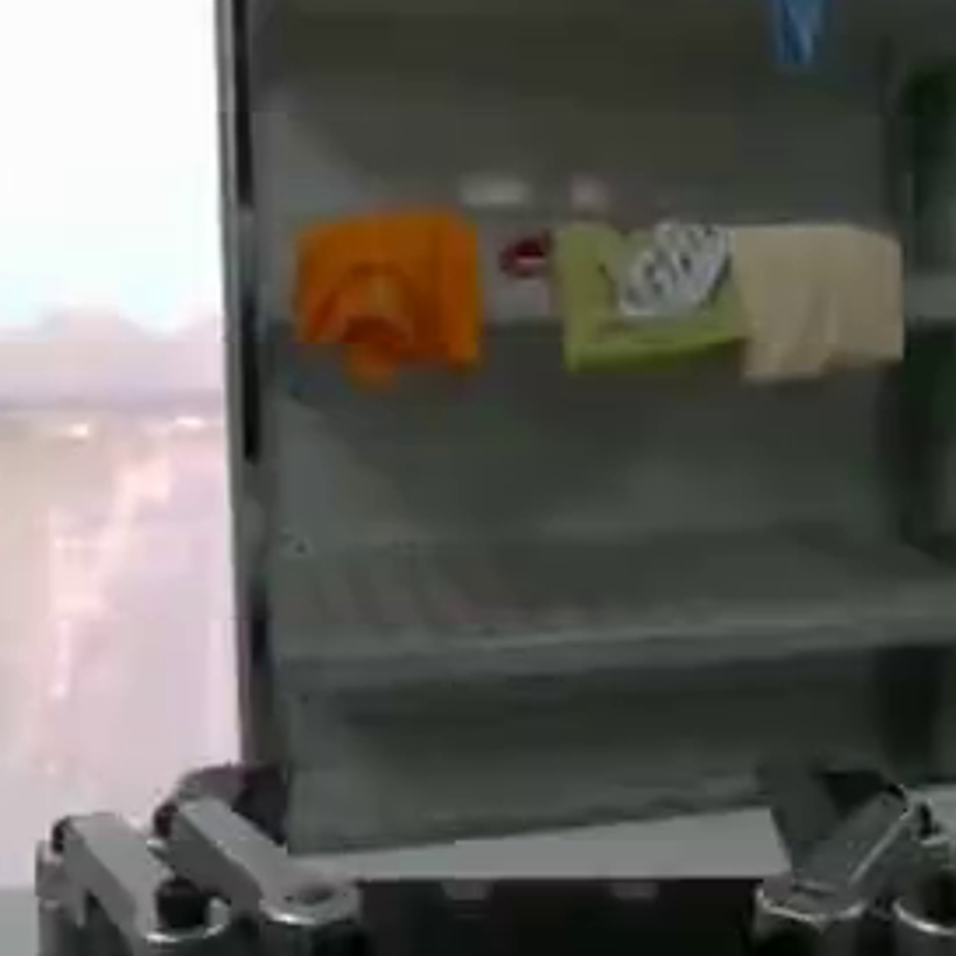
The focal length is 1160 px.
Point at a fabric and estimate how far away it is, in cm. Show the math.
Position in the image: (390, 264)
Endpoints: (294, 303), (476, 293)
Span in the image = √((476 − 294)² + (303 − 293)²) = 182 px
Actual span ≈ 17.7 cm
Depth = focal length × actual span ÷ span in the image = 1160 × 17.7 ÷ 182 = 112.8 cm
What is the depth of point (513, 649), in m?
1.186
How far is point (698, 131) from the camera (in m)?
1.588
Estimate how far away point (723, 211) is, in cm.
161.4
